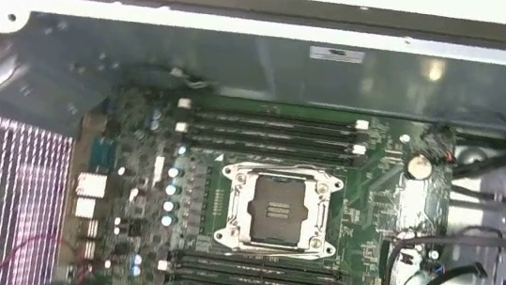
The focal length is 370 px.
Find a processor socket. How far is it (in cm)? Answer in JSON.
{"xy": [279, 203], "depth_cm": 31.3}
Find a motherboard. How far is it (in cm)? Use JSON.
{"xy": [252, 215], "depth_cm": 31.2}
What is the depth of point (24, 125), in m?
0.234
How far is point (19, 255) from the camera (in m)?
0.244
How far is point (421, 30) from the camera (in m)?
0.169
